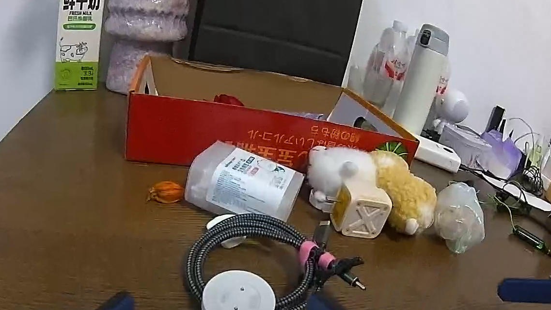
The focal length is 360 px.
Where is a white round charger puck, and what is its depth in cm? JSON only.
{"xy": [239, 302], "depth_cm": 19.6}
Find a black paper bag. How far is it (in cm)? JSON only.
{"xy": [279, 5], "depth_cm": 50.3}
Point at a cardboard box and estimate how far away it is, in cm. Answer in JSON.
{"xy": [174, 116], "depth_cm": 33.3}
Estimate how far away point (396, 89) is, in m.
0.636
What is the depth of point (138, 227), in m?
0.273
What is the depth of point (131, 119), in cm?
33.0
